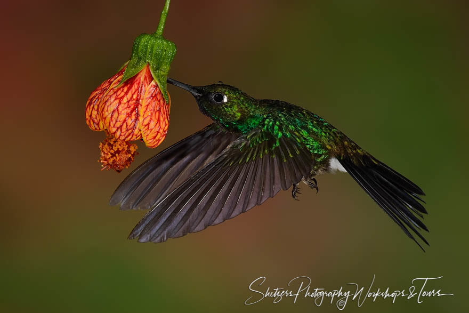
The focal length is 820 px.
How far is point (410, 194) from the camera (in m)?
0.283
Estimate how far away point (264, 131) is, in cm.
28.8
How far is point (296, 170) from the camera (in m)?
0.280
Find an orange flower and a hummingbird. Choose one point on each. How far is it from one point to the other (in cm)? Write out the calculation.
Orange flower: at (130, 109), depth ≈ 26.5 cm
Hummingbird: at (252, 167), depth ≈ 27.9 cm
Difference across the image ≈ 4.4 cm
Depth difference = 27.9 - 26.5 = 1.4 cm
Distance = √(difference across the image² + depth difference²) = √(4.4² + 1.4²) = 4.6 cm
